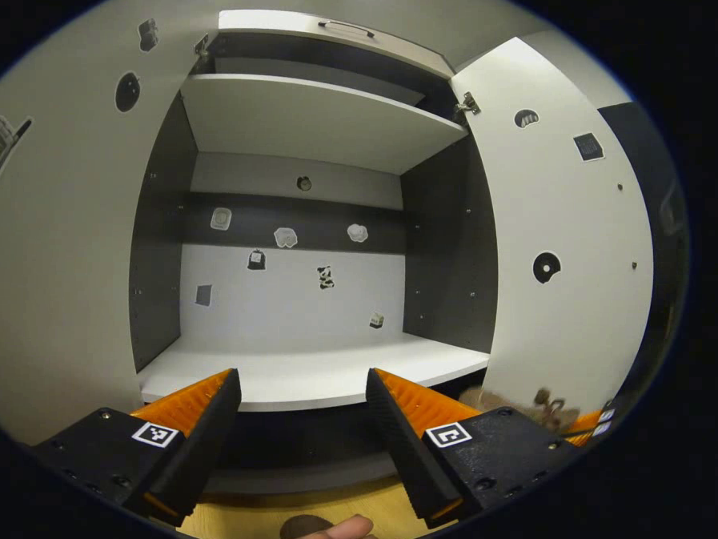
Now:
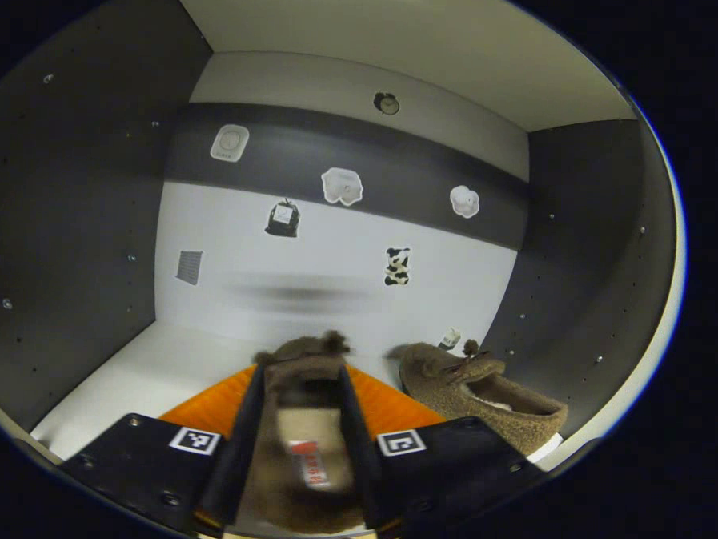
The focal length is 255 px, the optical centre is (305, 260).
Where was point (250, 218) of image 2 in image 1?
[237, 261]
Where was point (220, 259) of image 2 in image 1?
[222, 288]
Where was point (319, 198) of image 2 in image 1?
[274, 245]
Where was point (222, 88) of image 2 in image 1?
[209, 180]
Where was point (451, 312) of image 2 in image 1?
[370, 301]
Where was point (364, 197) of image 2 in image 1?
[298, 241]
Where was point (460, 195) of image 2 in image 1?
[354, 229]
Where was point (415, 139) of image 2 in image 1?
[322, 204]
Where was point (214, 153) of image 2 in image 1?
[212, 225]
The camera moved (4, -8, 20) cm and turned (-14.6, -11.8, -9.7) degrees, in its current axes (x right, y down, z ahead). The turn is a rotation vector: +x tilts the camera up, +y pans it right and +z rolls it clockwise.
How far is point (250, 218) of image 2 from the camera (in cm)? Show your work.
Match in image 1: (237, 261)
Lens distortion: small
Corrected for the turn = (237, 261) rotated by (14.6, 11.8, 9.7) degrees = (296, 189)
Shift in x = 296 - 250 = 46 px
Pixels from centre = 296 - 305 = -9 px
Depth = (focal length * move right - pixels from centre * move ahead) / shift = (255 * 4 - (-9) * 20) / 46 = (1020 - (-180)) / 46 = 1200 / 46 = 26.1 cm
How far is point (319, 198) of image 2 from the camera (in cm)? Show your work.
Match in image 1: (274, 245)
Lens distortion: too large to triangulate
Depth by eye: about 25.5 cm
